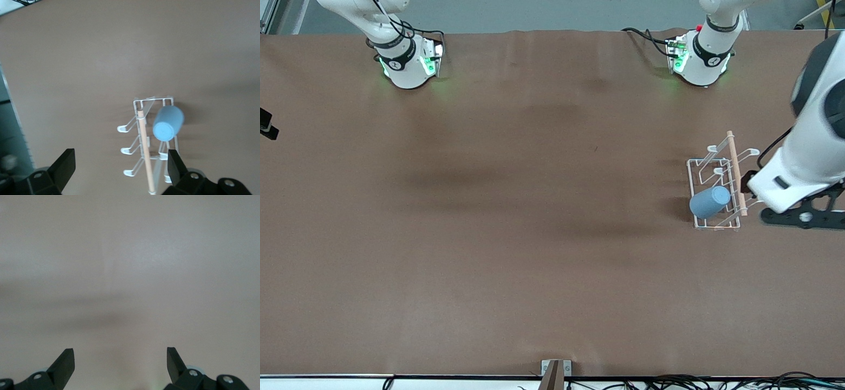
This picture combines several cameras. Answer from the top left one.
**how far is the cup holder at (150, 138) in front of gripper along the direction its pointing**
About 41 cm.

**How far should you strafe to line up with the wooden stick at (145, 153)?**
Right 5 cm.

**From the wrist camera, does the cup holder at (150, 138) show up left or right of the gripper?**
Right.

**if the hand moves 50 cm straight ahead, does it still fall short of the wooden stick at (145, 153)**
No.

